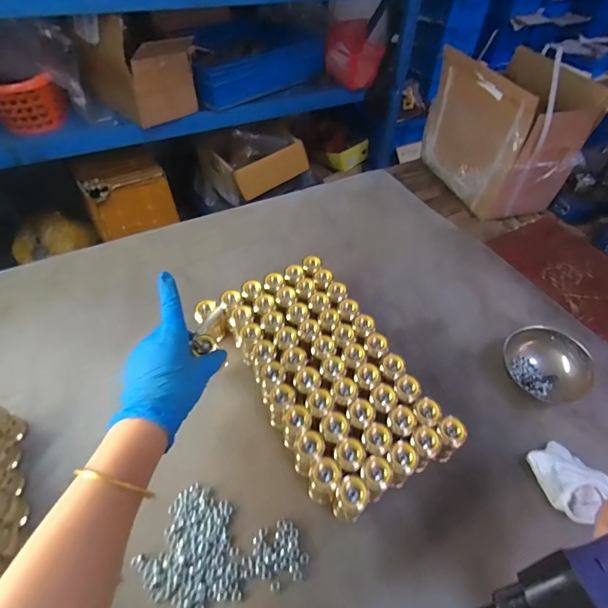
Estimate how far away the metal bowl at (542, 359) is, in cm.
49.5
